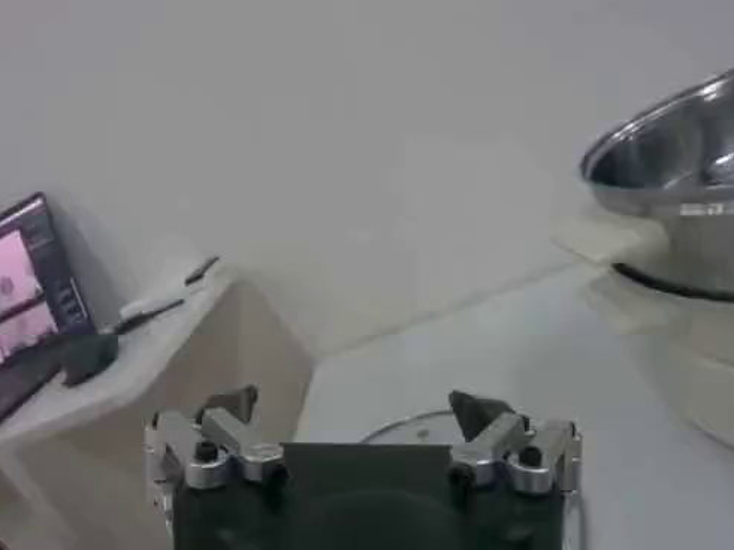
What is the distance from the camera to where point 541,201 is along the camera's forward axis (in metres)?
0.72

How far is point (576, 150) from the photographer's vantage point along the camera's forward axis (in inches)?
27.26

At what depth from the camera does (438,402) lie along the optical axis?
59.9 centimetres

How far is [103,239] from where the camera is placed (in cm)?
81.1

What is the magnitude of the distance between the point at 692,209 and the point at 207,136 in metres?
0.64

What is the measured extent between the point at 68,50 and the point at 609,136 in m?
0.74

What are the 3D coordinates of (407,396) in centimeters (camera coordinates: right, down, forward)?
(5.1, 15.6, 63.7)

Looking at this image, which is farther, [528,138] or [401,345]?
[401,345]

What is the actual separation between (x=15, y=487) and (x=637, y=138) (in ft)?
4.09

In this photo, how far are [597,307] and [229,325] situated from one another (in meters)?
0.62

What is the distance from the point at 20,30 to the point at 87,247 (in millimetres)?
344

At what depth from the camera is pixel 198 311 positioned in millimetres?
650

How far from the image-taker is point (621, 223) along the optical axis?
34.1 cm

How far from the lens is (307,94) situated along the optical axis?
27.49 inches

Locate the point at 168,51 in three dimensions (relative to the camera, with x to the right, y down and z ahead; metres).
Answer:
(-0.289, -0.325, 0.694)

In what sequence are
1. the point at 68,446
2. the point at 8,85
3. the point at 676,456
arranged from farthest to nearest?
the point at 68,446 > the point at 8,85 > the point at 676,456

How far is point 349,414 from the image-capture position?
0.66m

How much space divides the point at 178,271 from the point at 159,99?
0.28 meters

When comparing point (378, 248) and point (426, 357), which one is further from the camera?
point (378, 248)

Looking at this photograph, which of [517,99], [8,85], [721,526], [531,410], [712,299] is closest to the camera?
[712,299]

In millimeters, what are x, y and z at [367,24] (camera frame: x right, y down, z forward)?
(-1, -334, 657)

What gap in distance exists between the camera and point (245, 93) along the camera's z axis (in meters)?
0.70

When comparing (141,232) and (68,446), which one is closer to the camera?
(141,232)
